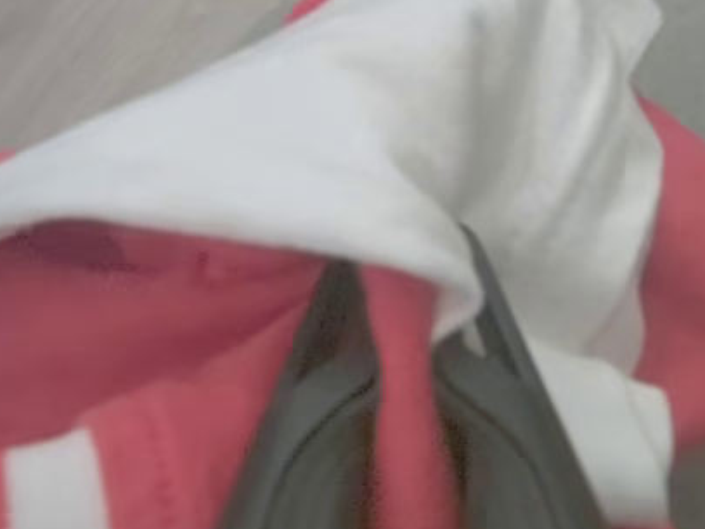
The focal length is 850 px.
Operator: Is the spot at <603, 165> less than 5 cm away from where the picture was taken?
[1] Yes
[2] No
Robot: [2]
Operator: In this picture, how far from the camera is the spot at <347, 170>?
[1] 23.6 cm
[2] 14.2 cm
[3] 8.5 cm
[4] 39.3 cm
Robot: [3]
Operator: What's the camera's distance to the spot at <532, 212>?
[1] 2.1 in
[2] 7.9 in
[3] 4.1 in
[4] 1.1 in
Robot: [3]
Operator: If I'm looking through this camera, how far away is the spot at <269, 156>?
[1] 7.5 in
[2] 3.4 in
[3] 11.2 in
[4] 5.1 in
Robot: [2]
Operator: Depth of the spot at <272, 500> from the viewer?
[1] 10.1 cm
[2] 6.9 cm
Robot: [2]
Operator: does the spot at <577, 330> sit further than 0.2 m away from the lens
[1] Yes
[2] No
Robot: [2]
